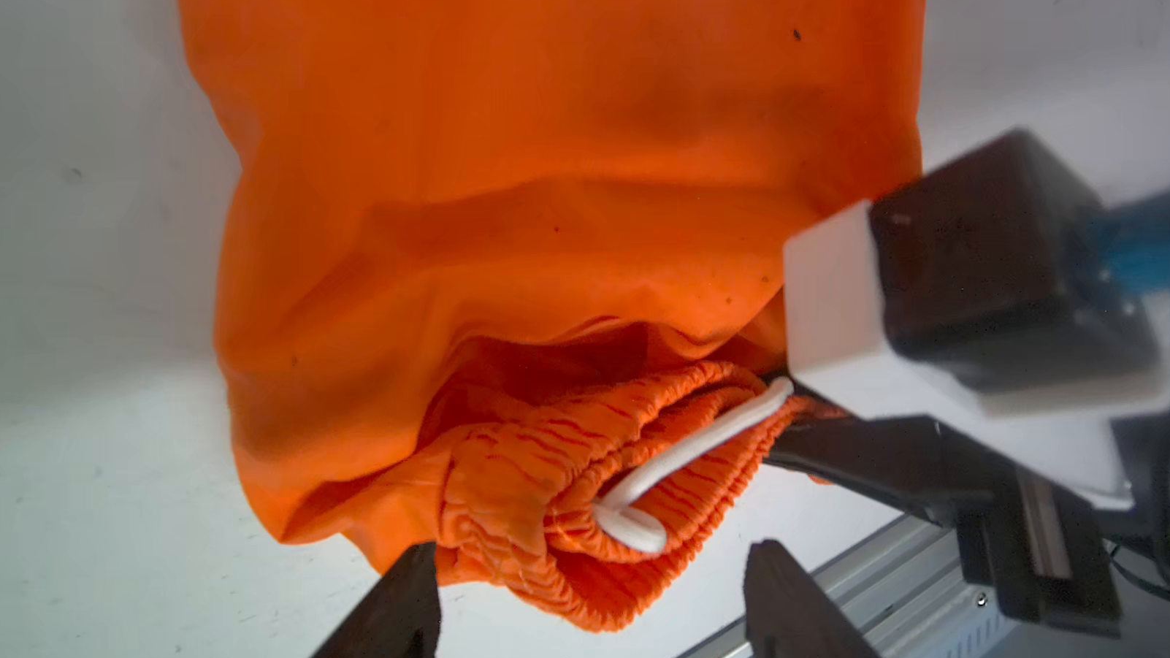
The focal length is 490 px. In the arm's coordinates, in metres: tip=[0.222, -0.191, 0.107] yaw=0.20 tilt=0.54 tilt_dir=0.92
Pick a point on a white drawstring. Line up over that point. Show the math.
White drawstring: at (629, 525)
Going straight down, the gripper lands at: (539, 469)
Offset right in the image ≈ 0.025 m
Offset up in the image ≈ -0.018 m
Image right, in the arm's axes = (cos(yaw), sin(yaw)) = (cos(0.20), sin(0.20)) = (0.980, 0.199)
Image up, in the arm's axes = (-sin(yaw), cos(yaw)) = (-0.199, 0.980)
Move = offset right · image right + offset up · image up = 0.025 · (0.980, 0.199) + (-0.018) · (-0.199, 0.980) = (0.028, -0.013) m
New position = tip + move = (0.222, -0.191) + (0.028, -0.013) = (0.250, -0.204) m
Distance to move = √(0.028² + (-0.013)²) = 0.031 m
Lined up before moving (within 0.02 m)? 0.031 ≥ 0.02, so no
